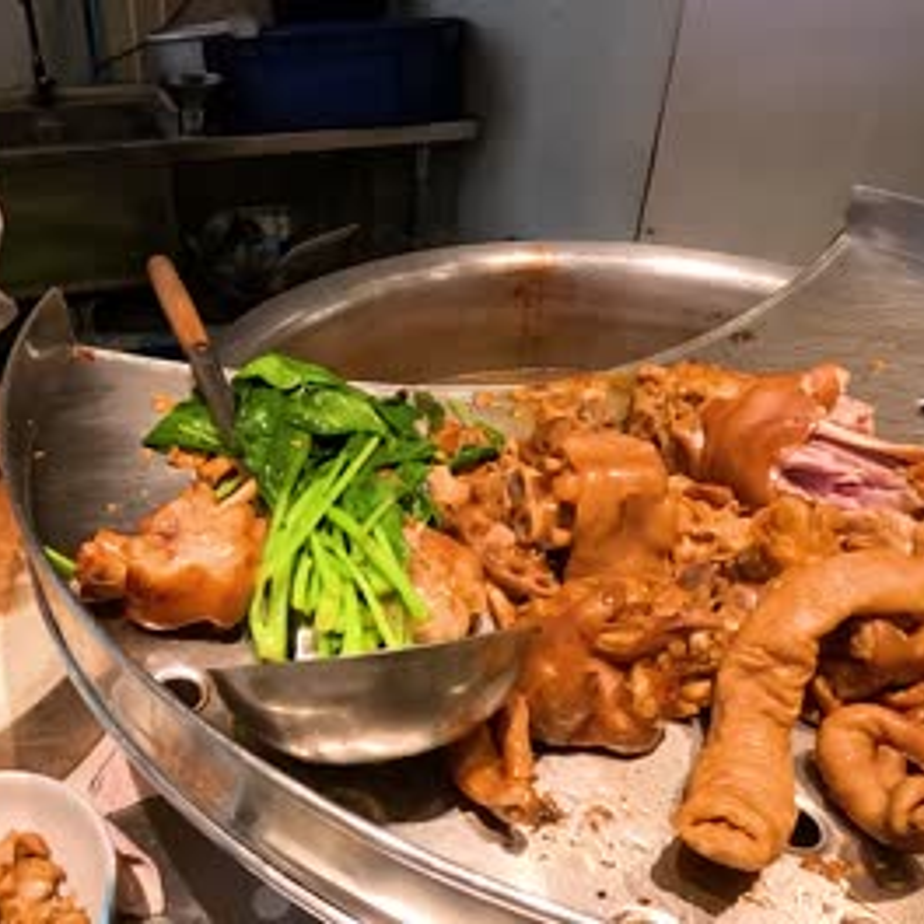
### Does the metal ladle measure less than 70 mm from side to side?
no

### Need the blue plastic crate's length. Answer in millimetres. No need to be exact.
457

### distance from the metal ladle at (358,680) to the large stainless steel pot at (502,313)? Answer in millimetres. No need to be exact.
669

